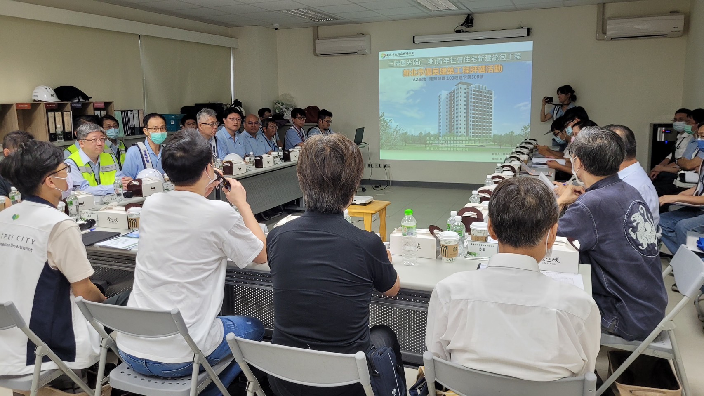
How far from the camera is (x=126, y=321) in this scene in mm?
1631

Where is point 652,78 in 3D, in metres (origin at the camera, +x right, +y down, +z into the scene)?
(4.31, -1.71, 7.05)

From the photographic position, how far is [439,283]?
130 cm

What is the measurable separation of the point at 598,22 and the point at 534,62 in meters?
1.00

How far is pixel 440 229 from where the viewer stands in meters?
2.23

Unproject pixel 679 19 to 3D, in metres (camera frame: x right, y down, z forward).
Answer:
(4.38, -2.38, 6.55)

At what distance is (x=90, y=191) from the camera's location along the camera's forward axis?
3699mm

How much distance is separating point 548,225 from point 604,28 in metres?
7.04

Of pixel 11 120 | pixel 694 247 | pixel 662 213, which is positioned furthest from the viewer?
pixel 11 120

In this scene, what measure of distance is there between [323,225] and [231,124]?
191 inches

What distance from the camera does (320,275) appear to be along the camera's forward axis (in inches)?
58.4

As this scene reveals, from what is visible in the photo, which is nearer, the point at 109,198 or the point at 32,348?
the point at 32,348

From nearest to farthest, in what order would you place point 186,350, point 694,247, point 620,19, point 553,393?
point 553,393, point 186,350, point 694,247, point 620,19

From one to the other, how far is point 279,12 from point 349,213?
419 cm

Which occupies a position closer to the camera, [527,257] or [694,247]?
[527,257]

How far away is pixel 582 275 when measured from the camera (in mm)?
1924

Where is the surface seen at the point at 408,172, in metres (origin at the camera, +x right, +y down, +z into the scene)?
(1.01, -0.45, 8.73)

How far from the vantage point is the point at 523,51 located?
24.9 feet

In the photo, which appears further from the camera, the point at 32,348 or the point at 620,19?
the point at 620,19

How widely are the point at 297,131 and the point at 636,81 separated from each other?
5.00 metres

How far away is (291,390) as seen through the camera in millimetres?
1518

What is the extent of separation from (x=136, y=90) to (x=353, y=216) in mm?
4125

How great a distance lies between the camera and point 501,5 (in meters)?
6.96
